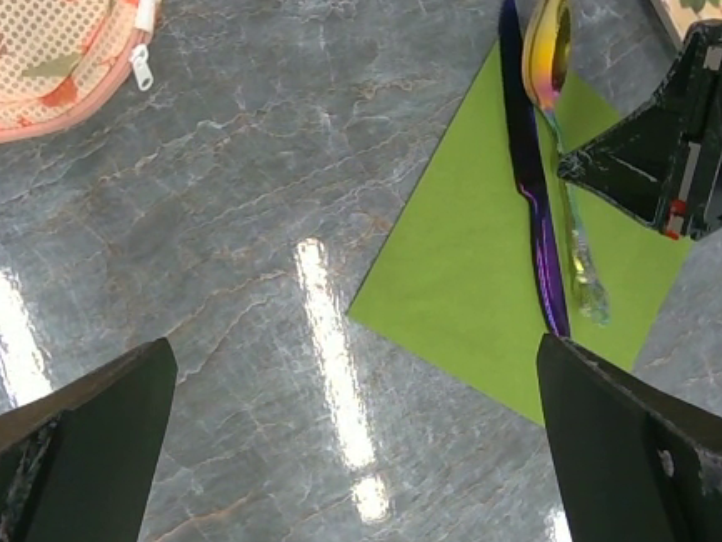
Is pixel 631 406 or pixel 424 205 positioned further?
pixel 424 205

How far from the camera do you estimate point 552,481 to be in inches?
16.92

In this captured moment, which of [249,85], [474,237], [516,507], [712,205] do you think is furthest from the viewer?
[516,507]

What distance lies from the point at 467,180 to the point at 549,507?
22.4 cm

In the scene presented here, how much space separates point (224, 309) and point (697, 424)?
272 mm

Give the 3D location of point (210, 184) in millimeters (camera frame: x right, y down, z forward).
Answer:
(-75, -44, 329)

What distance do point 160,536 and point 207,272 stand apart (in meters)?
0.139

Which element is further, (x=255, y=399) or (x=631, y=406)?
(x=255, y=399)

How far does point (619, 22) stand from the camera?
41.3cm

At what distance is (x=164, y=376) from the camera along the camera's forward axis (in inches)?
5.69

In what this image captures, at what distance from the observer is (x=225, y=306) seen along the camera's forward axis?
13.31 inches

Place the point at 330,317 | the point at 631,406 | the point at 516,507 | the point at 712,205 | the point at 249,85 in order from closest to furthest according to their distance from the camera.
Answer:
the point at 631,406, the point at 712,205, the point at 249,85, the point at 330,317, the point at 516,507

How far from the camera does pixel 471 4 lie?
373 millimetres

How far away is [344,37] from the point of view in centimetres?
34.8

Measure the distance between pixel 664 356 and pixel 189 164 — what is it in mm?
344

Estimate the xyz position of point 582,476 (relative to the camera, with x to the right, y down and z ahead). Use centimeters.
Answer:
(4.1, 3.8, 12.1)

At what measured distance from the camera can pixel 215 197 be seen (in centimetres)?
33.1

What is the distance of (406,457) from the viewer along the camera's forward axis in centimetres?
38.6

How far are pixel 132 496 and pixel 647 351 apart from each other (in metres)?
0.405

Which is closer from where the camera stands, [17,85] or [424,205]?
[17,85]

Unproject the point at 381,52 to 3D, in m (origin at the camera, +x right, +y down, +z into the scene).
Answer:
(0.011, -0.119, 0.356)

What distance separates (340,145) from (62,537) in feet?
0.919

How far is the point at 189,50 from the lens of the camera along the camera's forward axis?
1.046ft
